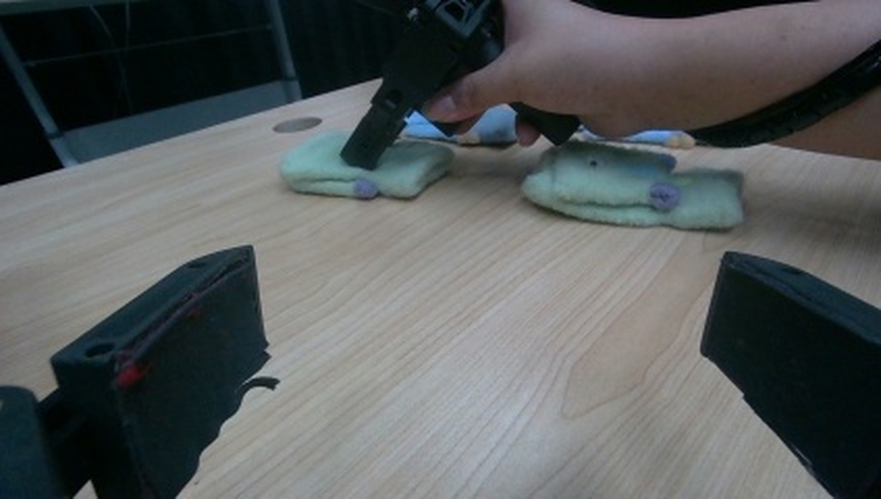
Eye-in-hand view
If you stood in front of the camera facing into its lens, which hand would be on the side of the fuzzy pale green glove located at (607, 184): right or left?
Left.

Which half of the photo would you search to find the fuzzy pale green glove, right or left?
Right.

